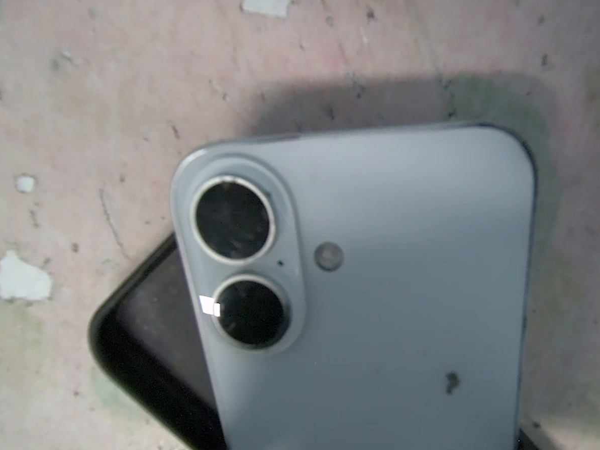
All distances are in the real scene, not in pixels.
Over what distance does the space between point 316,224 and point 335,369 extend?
0.03 metres

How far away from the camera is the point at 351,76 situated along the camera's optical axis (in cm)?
8.1

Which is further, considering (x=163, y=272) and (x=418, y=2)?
(x=163, y=272)

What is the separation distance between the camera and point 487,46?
0.07 m

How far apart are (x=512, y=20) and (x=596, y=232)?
53mm

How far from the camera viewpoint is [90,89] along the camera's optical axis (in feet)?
0.31

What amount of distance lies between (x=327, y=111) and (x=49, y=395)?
0.11m

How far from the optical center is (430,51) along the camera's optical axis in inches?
3.03

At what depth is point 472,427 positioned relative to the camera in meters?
0.07

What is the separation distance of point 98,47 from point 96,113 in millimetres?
13

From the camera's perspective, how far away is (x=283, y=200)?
2.51 inches

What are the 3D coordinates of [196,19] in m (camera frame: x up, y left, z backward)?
(0.042, 0.021, -0.086)

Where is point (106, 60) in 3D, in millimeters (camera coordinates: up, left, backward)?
(34, 42, -91)

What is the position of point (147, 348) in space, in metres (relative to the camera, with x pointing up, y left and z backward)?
(-0.033, 0.042, -0.105)

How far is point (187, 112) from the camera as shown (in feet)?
0.29

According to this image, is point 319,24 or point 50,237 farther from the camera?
point 50,237

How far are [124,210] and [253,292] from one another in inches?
1.91

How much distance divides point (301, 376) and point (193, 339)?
0.04 metres

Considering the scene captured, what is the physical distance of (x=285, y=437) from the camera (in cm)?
7.5

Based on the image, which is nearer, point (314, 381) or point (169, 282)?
point (314, 381)

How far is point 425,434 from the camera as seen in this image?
0.222 feet
